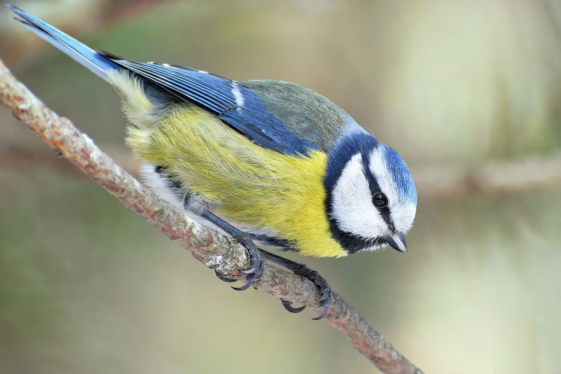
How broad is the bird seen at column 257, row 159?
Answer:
about 4.6 cm
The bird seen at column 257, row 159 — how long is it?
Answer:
about 10.5 cm
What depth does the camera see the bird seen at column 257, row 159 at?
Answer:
about 15.4 cm
